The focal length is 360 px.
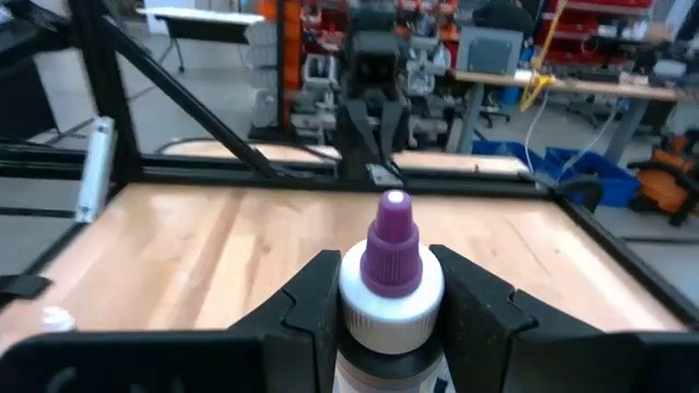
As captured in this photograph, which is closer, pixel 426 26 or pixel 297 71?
pixel 426 26

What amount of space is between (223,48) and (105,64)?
3.97m

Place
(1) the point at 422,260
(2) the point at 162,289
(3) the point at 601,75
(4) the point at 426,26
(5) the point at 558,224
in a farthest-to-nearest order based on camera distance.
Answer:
1. (3) the point at 601,75
2. (4) the point at 426,26
3. (5) the point at 558,224
4. (2) the point at 162,289
5. (1) the point at 422,260

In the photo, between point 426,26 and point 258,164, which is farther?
point 426,26

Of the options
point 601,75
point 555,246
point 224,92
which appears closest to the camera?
point 555,246

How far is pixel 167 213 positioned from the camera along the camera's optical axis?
1.628 ft

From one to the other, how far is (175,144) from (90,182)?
0.20m

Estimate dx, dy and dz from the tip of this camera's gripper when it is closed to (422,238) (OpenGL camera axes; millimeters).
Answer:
(89, -37, -390)

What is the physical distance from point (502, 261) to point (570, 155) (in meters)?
2.51

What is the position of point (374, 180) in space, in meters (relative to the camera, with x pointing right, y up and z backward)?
(0.037, 0.031, -0.589)

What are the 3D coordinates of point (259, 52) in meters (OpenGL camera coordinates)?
(-0.609, 0.967, -2.338)

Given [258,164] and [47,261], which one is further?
[258,164]

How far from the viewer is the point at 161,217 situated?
0.49m

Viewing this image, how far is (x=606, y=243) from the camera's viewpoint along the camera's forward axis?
51.3 cm

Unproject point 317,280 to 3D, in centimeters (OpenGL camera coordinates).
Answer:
(-0.8, -1.8, -8.0)

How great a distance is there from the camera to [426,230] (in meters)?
0.52

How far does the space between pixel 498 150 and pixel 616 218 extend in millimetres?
864

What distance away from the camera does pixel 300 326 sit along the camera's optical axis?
0.197 ft

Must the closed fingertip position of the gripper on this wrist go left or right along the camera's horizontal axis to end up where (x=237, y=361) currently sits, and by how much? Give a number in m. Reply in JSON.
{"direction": "left", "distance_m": 0.022}

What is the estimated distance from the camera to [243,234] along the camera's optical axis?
0.47 metres

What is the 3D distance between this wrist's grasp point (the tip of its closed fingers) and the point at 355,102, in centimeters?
28.6

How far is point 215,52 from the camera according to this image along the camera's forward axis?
3980mm

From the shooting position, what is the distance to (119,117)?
0.51 metres

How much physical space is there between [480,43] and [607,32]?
7.790ft

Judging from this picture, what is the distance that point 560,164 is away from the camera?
2.43m

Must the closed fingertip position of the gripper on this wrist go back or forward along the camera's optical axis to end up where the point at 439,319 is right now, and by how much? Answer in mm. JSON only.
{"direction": "back", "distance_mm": 19}

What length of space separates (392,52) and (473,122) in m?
2.19
